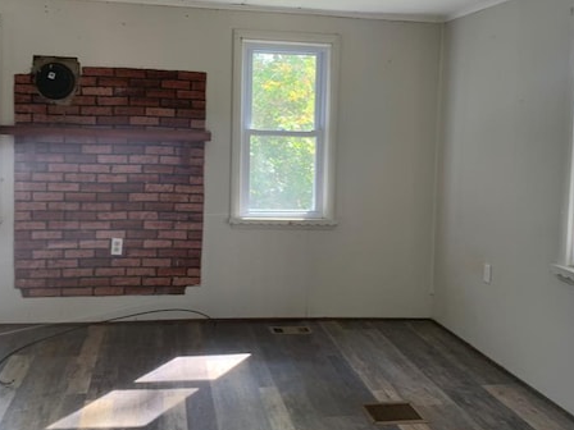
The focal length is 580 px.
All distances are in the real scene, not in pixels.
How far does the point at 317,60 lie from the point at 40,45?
1.94 meters

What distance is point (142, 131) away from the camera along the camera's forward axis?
390 cm

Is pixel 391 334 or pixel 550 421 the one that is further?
pixel 391 334

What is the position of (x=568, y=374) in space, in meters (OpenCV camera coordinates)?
(1.43, 0.81, 3.05)

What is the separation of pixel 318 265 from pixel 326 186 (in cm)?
60

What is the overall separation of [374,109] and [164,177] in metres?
1.63

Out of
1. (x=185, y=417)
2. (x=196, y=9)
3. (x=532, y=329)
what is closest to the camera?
(x=185, y=417)

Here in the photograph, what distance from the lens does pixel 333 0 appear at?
12.3ft

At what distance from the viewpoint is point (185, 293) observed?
13.7 ft

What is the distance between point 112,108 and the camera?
3875 mm

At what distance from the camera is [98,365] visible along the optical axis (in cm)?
338

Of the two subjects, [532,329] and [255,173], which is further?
[255,173]

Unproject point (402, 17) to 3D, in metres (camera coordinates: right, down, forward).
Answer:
(0.85, -1.46, 4.20)

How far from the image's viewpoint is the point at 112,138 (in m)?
3.87

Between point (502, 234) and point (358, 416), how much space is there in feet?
4.80

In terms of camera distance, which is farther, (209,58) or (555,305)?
(209,58)

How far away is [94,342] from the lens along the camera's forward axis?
373 centimetres

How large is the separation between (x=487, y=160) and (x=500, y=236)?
1.62ft

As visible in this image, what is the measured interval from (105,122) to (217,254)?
1218mm

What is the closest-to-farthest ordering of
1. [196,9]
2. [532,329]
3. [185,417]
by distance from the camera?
1. [185,417]
2. [532,329]
3. [196,9]

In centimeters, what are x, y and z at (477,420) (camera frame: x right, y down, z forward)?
(94, 101, 295)

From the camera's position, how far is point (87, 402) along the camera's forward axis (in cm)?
293

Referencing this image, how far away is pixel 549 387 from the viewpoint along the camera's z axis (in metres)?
3.19
